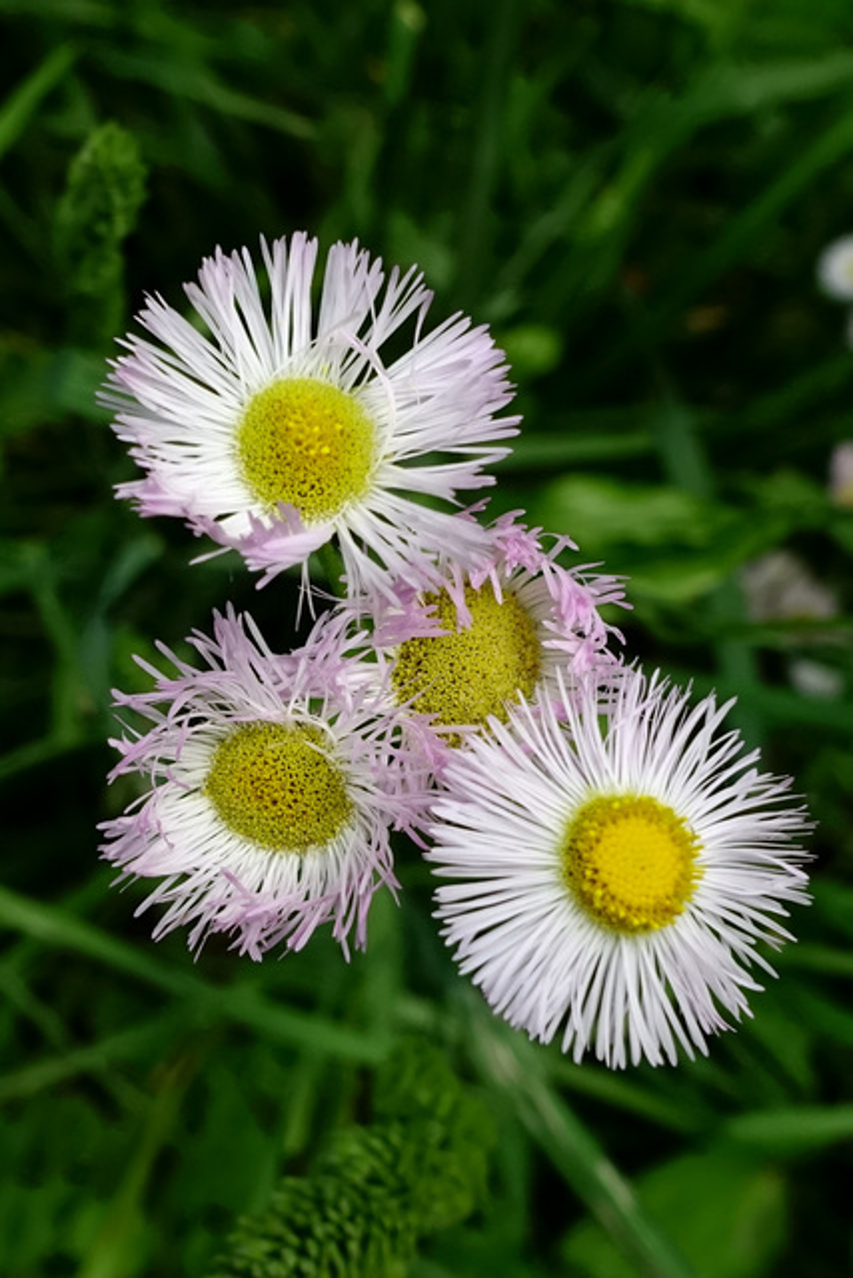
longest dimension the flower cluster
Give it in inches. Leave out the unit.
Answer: 2.0
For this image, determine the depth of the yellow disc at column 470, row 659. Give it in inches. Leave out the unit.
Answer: 4.1
